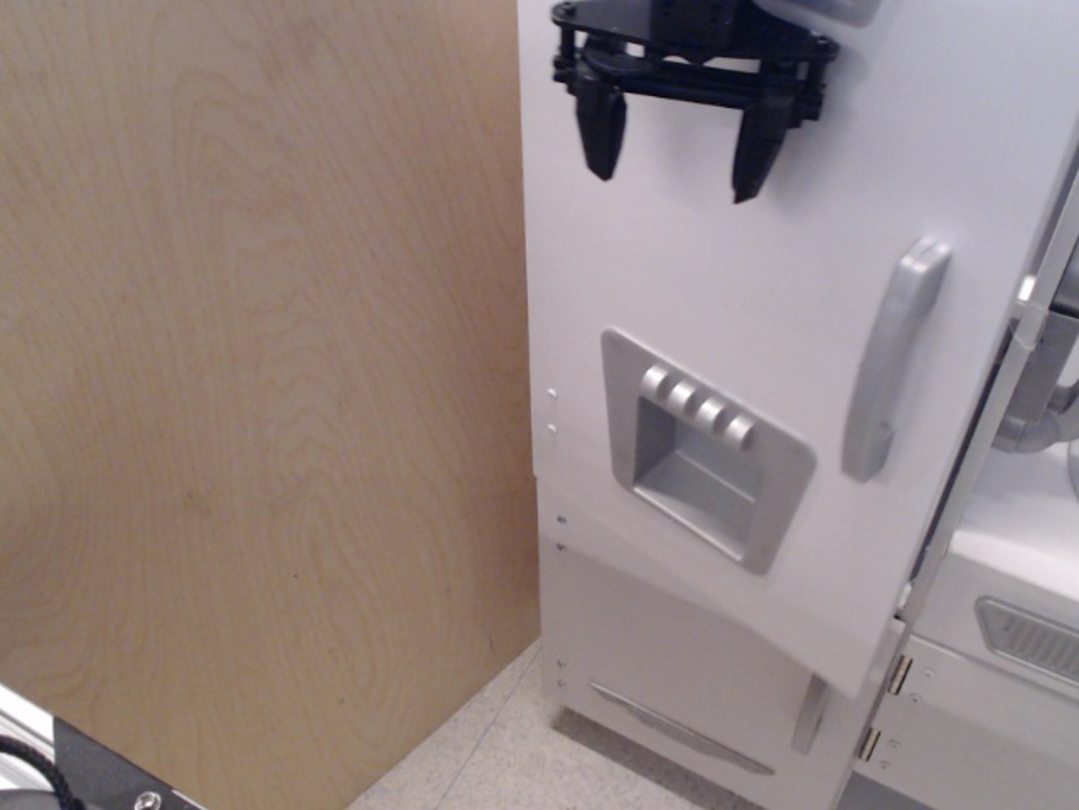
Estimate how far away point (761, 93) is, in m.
0.375
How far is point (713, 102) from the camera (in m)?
0.384
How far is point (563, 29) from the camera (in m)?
0.379
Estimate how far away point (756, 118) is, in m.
0.373
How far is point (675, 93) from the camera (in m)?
0.385
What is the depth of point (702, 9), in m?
0.348
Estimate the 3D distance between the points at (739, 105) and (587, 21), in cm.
6.4
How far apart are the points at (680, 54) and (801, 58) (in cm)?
4.2
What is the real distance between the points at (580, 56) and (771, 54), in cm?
7.0
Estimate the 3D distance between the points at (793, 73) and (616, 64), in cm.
6.5
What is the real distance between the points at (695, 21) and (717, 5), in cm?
1.0
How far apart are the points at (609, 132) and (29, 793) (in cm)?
29.2
